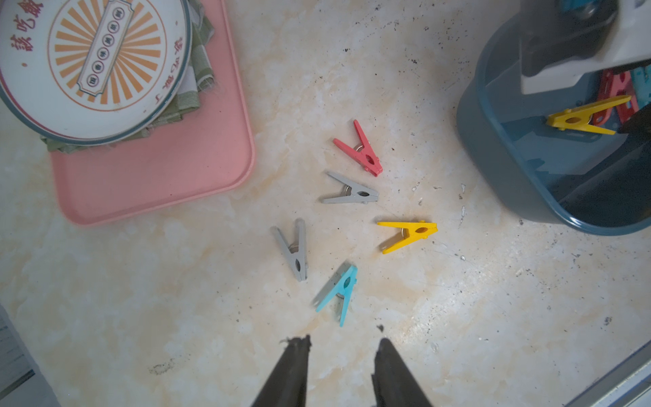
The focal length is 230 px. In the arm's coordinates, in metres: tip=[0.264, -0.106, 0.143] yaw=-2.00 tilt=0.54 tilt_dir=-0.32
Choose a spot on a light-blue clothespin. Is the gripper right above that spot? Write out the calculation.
Light-blue clothespin: pixel (342, 289)
Where the gripper would land: (341, 279)
Gap right in the picture ≈ 0.001 m
Gap up in the picture ≈ -0.009 m
Picture right, in the arm's axes = (cos(yaw), sin(yaw)) = (cos(-2.00), sin(-2.00)) = (-0.416, -0.909)
Picture up, in the arm's axes = (-sin(yaw), cos(yaw)) = (0.909, -0.416)
Move = gap right * picture right + gap up * picture up = 0.001 * (-0.416, -0.909) + (-0.009) * (0.909, -0.416) = (-0.009, 0.003) m
New position = tip + move = (0.264, -0.106) + (-0.009, 0.003) = (0.255, -0.103) m
Length of the move = sqrt((-0.009)^2 + 0.003^2) = 0.009 m
Lined up (within 0.02 m)? 0.009 < 0.02, so yes
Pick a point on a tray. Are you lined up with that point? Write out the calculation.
Tray: pixel (195, 158)
Where the gripper would land: (341, 279)
Gap right in the picture ≈ -0.154 m
Gap up in the picture ≈ 0.115 m
Picture right, in the arm's axes = (cos(yaw), sin(yaw)) = (cos(-2.00), sin(-2.00)) = (-0.416, -0.909)
Picture up, in the arm's axes = (-sin(yaw), cos(yaw)) = (0.909, -0.416)
Move = gap right * picture right + gap up * picture up = -0.154 * (-0.416, -0.909) + 0.115 * (0.909, -0.416) = (0.169, 0.092) m
New position = tip + move = (0.264, -0.106) + (0.169, 0.092) = (0.433, -0.014) m
Length of the move = sqrt(0.169^2 + 0.092^2) = 0.192 m
Lined up (within 0.02 m)? 0.192 >= 0.02, so no
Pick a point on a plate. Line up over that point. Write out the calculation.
Plate: pixel (93, 58)
Where the gripper would land: (341, 279)
Gap right in the picture ≈ -0.251 m
Gap up in the picture ≈ 0.210 m
Picture right, in the arm's axes = (cos(yaw), sin(yaw)) = (cos(-2.00), sin(-2.00)) = (-0.416, -0.909)
Picture up, in the arm's axes = (-sin(yaw), cos(yaw)) = (0.909, -0.416)
Move = gap right * picture right + gap up * picture up = -0.251 * (-0.416, -0.909) + 0.210 * (0.909, -0.416) = (0.295, 0.141) m
New position = tip + move = (0.264, -0.106) + (0.295, 0.141) = (0.559, 0.035) m
Length of the move = sqrt(0.295^2 + 0.141^2) = 0.327 m
Lined up already (within 0.02 m)? 0.327 >= 0.02, so no
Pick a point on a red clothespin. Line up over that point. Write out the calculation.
Red clothespin: pixel (362, 156)
Where the gripper would land: (341, 279)
Gap right in the picture ≈ 0.022 m
Gap up in the picture ≈ 0.110 m
Picture right, in the arm's axes = (cos(yaw), sin(yaw)) = (cos(-2.00), sin(-2.00)) = (-0.416, -0.909)
Picture up, in the arm's axes = (-sin(yaw), cos(yaw)) = (0.909, -0.416)
Move = gap right * picture right + gap up * picture up = 0.022 * (-0.416, -0.909) + 0.110 * (0.909, -0.416) = (0.091, -0.066) m
New position = tip + move = (0.264, -0.106) + (0.091, -0.066) = (0.355, -0.172) m
Length of the move = sqrt(0.091^2 + (-0.066)^2) = 0.112 m
Lined up already (within 0.02 m)? 0.112 >= 0.02, so no
